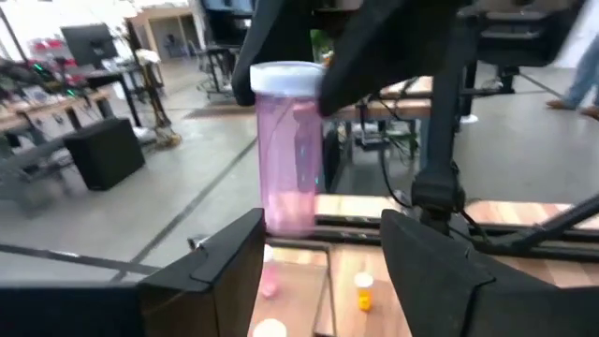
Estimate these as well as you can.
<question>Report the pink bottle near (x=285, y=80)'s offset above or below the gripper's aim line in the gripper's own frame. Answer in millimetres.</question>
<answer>49 mm up</answer>
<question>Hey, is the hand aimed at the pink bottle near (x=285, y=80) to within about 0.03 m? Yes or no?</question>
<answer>No</answer>
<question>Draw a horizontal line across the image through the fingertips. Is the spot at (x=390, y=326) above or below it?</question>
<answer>Below</answer>
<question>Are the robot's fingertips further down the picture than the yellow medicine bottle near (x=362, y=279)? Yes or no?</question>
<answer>No</answer>
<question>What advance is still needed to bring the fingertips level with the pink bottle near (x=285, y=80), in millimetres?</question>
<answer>11 mm</answer>
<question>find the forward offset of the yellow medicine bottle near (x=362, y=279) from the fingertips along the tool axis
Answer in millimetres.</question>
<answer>294 mm</answer>
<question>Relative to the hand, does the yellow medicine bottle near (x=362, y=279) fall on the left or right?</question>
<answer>Right</answer>
